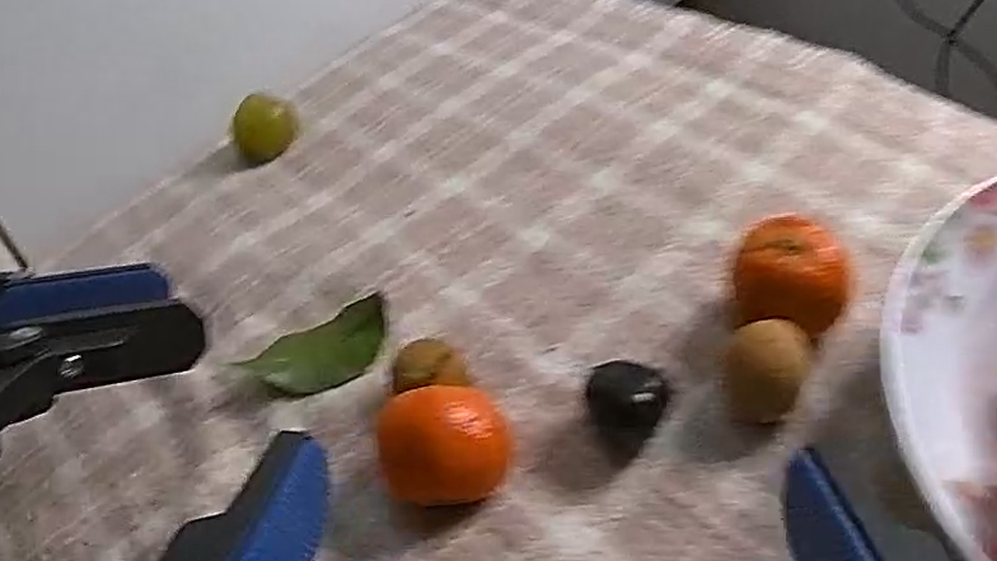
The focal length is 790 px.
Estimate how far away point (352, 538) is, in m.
0.210
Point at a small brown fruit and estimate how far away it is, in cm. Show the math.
Location: (767, 364)
Edge pixels: (768, 319), (768, 424)
Apparent size = 424 - 319 = 105 px
Actual size ~ 3.0 cm
Distance = focal length * actual size / apparent size = 790 * 3.0 / 105 = 22.6 cm
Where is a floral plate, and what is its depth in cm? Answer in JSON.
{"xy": [992, 277], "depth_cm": 21.5}
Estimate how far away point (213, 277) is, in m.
0.306
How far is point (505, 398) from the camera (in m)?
0.242
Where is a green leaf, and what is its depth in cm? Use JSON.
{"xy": [314, 358], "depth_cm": 26.2}
